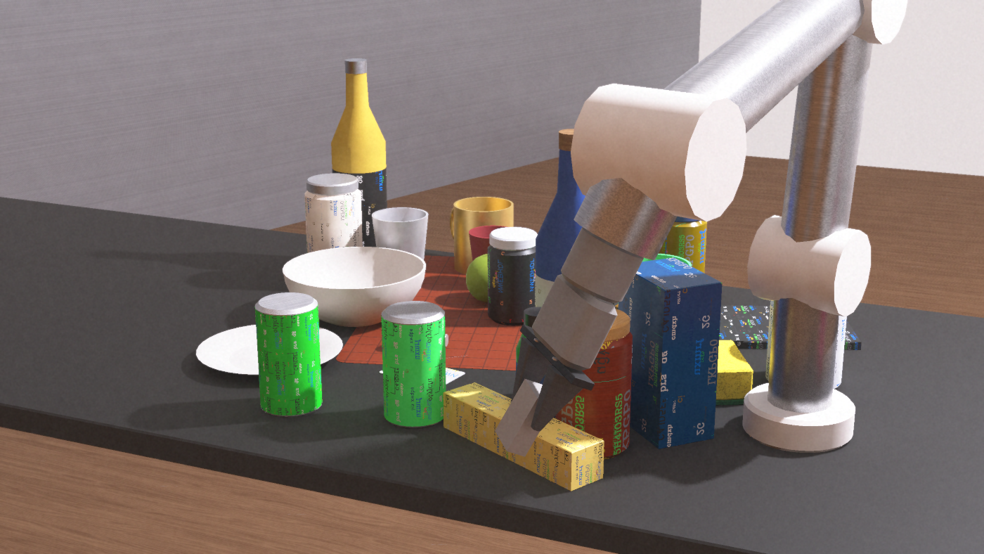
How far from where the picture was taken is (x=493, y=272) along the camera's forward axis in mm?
1688

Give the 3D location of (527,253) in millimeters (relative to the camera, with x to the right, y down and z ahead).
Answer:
(44, -29, 1675)

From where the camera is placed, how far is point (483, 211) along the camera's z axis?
1958 mm

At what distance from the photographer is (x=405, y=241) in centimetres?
179.7

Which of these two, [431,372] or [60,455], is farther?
[60,455]

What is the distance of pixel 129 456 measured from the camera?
122.27 inches

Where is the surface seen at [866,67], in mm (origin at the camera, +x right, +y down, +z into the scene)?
(357, -200, 1279)

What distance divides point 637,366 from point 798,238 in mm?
208

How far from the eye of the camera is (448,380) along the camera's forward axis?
1.526 m

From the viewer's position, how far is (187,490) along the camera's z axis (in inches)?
115.82

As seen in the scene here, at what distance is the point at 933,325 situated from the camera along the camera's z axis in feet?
5.587

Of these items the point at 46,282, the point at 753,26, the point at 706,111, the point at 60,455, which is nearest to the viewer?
the point at 706,111

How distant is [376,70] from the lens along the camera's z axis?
5.186 m

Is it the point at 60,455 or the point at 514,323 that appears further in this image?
the point at 60,455

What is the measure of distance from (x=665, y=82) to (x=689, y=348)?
5.424 meters

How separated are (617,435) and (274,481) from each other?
0.346 m

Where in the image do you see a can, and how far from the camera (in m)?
[413,364], 1.375 m

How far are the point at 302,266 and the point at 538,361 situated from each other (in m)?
0.823
